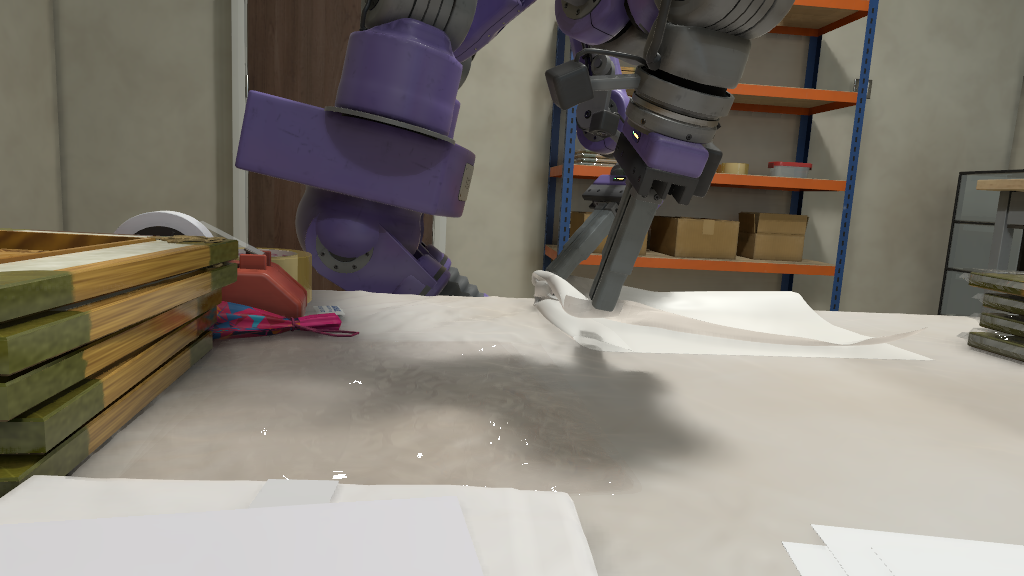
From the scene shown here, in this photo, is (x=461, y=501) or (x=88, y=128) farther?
(x=88, y=128)

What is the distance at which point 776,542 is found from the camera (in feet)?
0.763

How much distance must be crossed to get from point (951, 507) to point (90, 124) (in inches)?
127.84

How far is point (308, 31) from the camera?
264.5cm

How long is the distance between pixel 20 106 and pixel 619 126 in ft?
8.788

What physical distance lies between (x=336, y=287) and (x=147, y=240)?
2.467 metres

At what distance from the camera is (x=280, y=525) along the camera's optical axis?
190 millimetres

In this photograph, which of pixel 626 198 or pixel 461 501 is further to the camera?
pixel 626 198

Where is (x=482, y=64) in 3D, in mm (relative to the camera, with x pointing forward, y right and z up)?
(2826, -130, 986)

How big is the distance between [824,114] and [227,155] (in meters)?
2.716

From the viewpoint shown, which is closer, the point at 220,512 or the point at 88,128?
the point at 220,512

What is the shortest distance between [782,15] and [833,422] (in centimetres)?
25.3

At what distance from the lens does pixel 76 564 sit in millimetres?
166

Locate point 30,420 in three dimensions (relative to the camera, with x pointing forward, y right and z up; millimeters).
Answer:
(232, -174, -48)

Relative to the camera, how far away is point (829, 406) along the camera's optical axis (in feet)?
1.319

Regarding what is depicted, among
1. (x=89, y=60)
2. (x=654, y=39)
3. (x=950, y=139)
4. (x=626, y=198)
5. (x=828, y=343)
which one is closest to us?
(x=654, y=39)

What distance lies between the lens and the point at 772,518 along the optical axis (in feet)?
0.826

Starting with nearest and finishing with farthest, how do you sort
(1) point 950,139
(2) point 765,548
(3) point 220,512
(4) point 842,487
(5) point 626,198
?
1. (3) point 220,512
2. (2) point 765,548
3. (4) point 842,487
4. (5) point 626,198
5. (1) point 950,139

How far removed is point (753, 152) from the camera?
9.812 feet

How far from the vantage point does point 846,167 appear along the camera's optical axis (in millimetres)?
3041

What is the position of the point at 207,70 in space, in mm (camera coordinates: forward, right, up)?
(2732, -1298, 927)

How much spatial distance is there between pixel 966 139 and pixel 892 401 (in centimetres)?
337.2

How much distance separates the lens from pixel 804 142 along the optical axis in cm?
299.0
